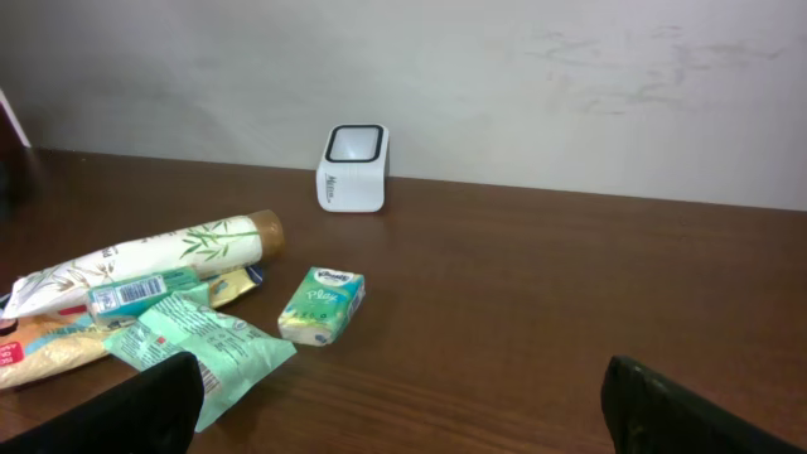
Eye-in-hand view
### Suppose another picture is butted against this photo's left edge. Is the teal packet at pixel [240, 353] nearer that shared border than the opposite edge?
yes

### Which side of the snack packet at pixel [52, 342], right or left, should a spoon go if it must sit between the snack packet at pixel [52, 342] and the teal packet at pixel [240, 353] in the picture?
right

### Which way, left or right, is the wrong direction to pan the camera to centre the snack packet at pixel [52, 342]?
right

